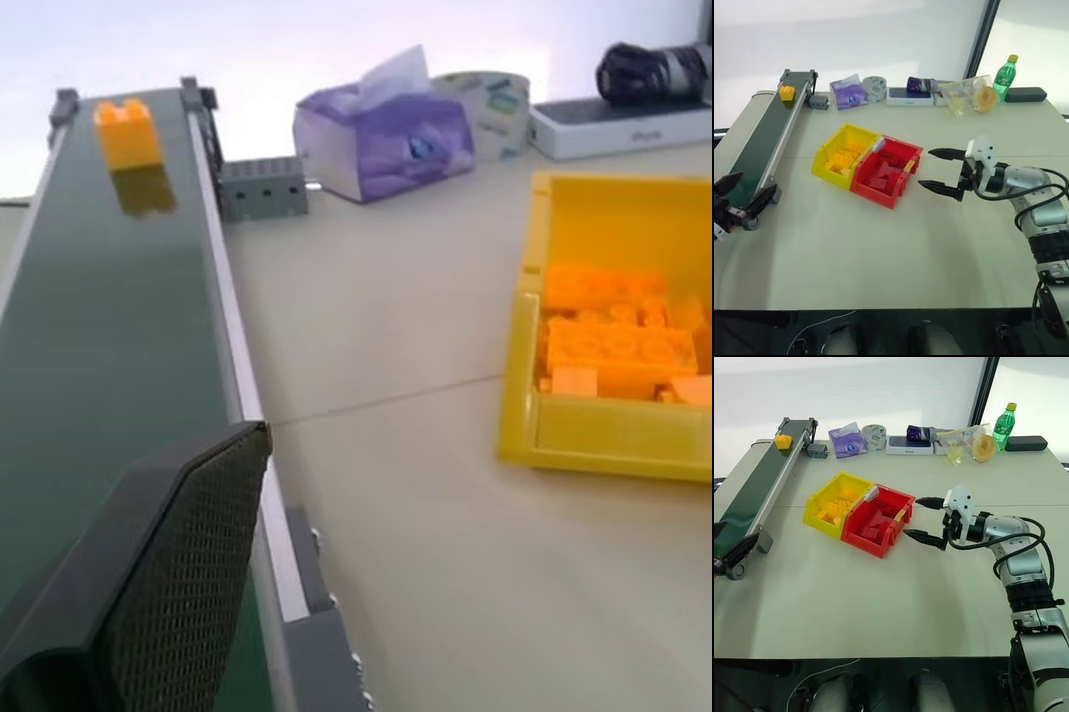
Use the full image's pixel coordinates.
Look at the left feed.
**In terms of depth, which comes first from the camera: the block @ <125, 127> or the yellow bin @ <672, 323>?**
The yellow bin.

**Width of the block @ <125, 127> please.**
3.3 cm.

**Estimate, in the real 3D scene, the distance from the yellow bin @ <672, 323> to the block @ <125, 127>.**
33.9 cm.

